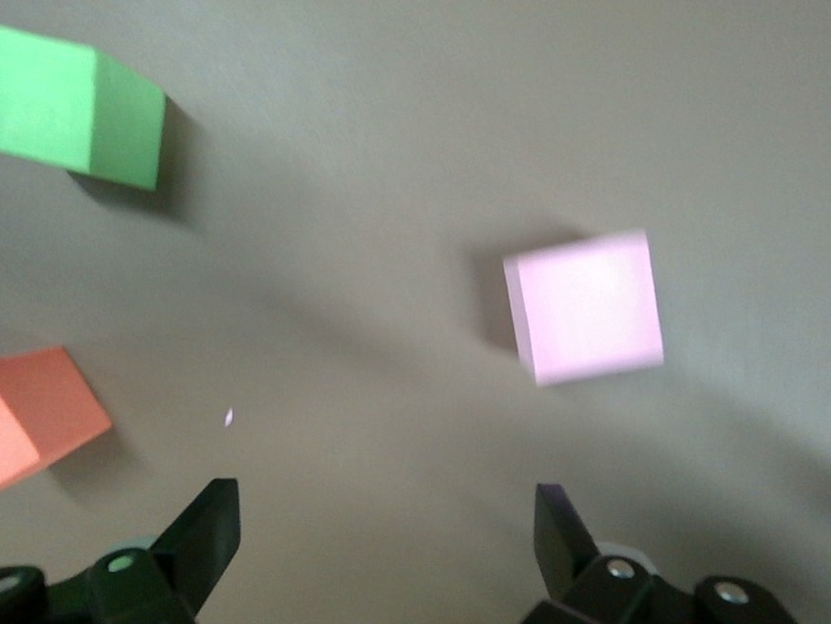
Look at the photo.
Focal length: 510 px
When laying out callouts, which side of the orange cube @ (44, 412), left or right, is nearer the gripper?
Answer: right
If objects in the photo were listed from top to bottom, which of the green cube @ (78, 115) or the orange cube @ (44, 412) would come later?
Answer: the orange cube
